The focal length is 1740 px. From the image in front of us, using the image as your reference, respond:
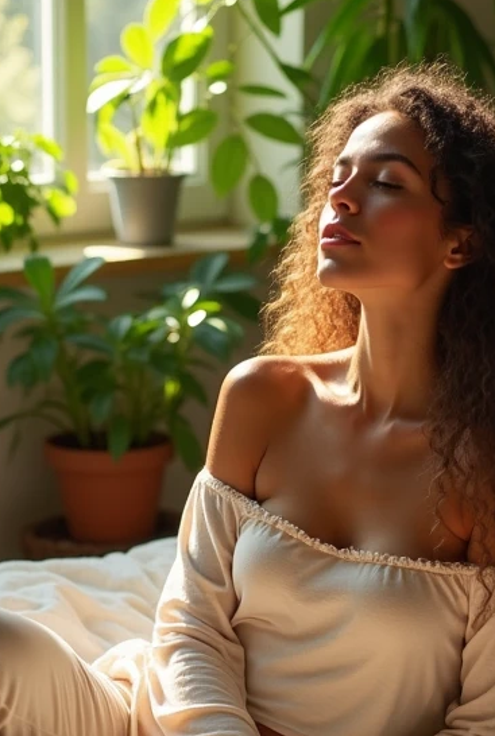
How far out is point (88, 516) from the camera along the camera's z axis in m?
3.11

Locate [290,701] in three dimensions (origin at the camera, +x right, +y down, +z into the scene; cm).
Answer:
(4, 35, 180)

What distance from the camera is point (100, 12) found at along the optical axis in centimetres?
347

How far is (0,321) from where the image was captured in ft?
9.76

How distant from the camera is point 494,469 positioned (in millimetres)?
1749

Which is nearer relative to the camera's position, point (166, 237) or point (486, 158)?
point (486, 158)

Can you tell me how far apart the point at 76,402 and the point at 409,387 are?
51.6 inches

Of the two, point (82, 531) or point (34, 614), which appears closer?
point (34, 614)

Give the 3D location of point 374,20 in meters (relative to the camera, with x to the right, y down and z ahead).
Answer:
(0.24, -0.66, 3.36)

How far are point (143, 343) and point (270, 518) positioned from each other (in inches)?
50.6

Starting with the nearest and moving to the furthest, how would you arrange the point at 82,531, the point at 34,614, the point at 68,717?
the point at 68,717 → the point at 34,614 → the point at 82,531

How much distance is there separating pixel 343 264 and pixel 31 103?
174cm

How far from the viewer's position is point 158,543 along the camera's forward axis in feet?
8.20

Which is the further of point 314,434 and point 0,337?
point 0,337

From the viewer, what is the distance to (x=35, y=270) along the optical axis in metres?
2.99

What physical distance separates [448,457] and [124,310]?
1756 millimetres

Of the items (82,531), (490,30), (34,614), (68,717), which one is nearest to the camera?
(68,717)

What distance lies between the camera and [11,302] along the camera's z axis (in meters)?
3.14

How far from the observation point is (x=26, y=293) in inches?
122

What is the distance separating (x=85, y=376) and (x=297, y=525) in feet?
4.25

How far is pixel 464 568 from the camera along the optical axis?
1.72 m

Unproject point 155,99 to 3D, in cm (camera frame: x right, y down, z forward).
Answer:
(-17, -51, 332)

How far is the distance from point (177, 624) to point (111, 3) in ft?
6.33
